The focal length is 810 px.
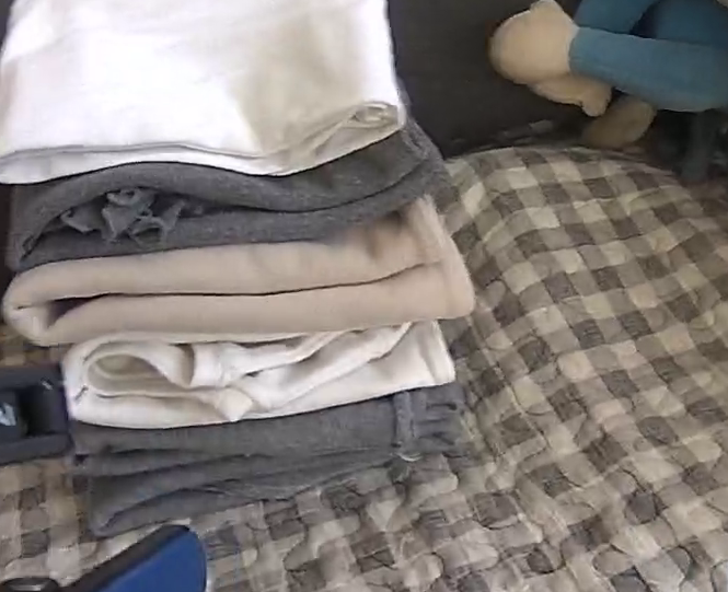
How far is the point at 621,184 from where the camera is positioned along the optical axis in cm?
50.8

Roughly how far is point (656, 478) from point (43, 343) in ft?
0.912

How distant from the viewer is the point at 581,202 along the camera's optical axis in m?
0.495

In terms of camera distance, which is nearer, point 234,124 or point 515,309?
point 234,124

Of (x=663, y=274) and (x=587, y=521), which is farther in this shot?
(x=663, y=274)

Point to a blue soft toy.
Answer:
(692,51)

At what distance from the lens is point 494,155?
52.3 centimetres

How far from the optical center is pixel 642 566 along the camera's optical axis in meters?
0.319

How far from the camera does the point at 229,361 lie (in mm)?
339

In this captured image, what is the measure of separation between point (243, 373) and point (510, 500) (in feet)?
0.443

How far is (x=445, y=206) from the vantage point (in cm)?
51.0

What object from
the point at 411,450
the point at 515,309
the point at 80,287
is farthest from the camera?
the point at 515,309

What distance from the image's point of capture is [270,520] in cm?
37.5

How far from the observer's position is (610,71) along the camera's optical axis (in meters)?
0.484

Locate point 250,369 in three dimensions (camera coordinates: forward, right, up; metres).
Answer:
(0.342, -0.048, -0.031)

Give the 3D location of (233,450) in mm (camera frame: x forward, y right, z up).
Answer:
(356, -59, -68)

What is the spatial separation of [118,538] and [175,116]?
200 mm

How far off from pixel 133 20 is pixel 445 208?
232mm
